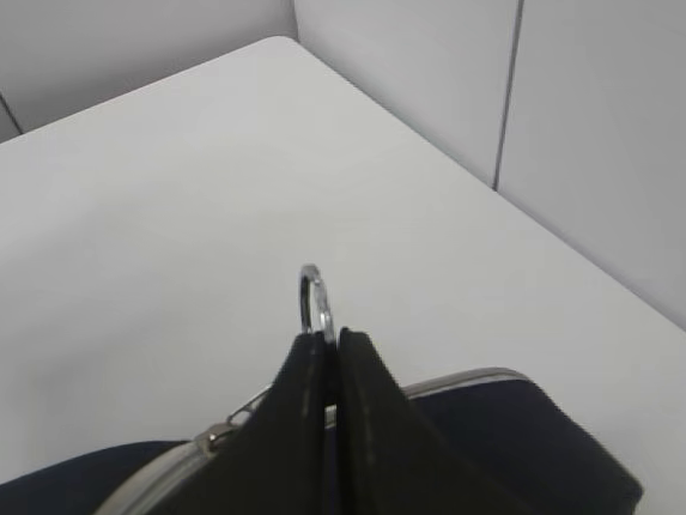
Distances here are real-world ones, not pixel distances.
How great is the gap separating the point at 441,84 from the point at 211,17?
37.9cm

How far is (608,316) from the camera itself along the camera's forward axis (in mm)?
435

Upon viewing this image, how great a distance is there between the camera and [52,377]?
46.2 cm

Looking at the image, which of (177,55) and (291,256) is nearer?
(291,256)

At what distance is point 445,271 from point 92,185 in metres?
0.391

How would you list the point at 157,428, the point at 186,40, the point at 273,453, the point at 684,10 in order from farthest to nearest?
the point at 186,40
the point at 157,428
the point at 684,10
the point at 273,453

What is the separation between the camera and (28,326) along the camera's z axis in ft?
1.644

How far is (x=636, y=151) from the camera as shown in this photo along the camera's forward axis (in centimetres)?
39.8

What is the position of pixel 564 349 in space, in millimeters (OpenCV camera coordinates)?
(157, 65, 421)

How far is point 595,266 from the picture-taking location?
0.471 m

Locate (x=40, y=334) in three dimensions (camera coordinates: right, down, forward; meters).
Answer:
(-0.253, 0.064, 0.493)

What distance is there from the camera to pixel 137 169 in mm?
636

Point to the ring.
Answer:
(316,297)

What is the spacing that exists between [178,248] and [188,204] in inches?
2.41

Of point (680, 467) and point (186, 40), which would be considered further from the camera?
point (186, 40)

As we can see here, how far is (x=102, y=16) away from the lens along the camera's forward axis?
71.0 cm

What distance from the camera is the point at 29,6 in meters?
0.663

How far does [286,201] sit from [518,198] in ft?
0.710
